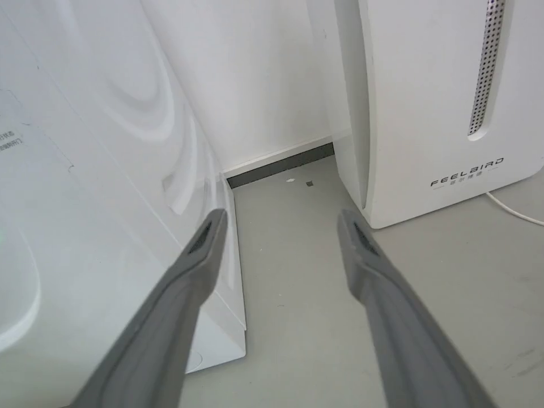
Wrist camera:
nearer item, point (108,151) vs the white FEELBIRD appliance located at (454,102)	Point (108,151)
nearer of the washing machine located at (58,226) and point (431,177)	The washing machine located at (58,226)
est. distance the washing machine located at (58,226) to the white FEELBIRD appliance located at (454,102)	51.2 cm
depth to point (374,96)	38.4 cm
